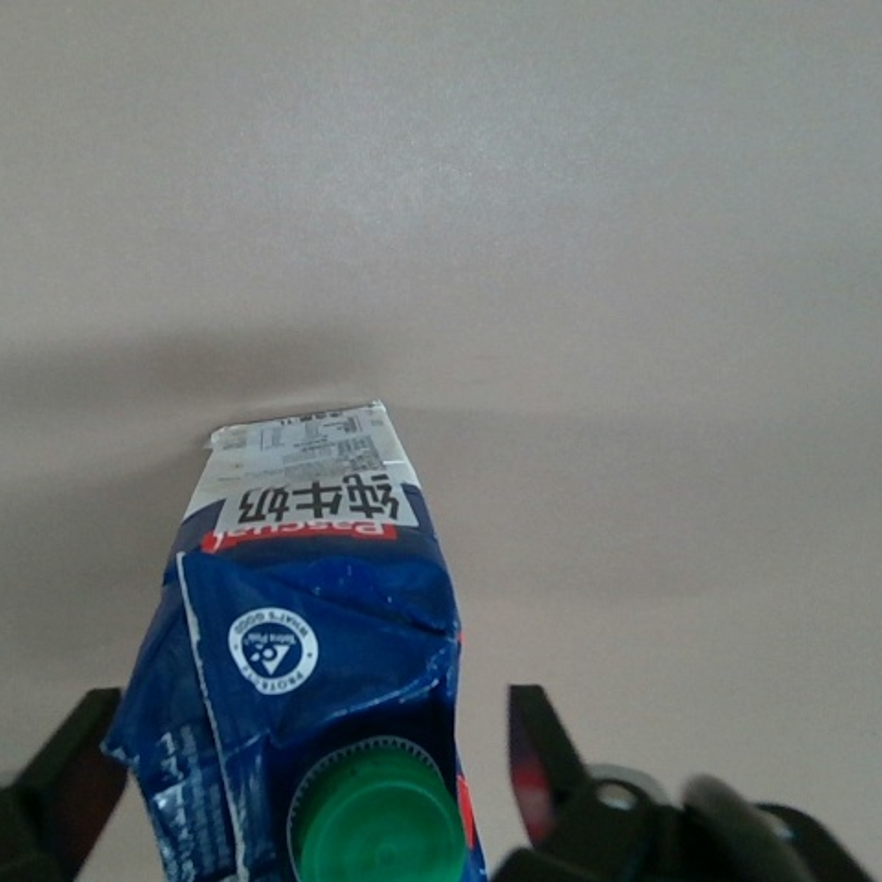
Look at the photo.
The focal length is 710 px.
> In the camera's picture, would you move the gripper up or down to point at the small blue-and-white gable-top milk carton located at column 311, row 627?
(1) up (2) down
(1)
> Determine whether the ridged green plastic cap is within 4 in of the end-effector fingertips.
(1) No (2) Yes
(2)
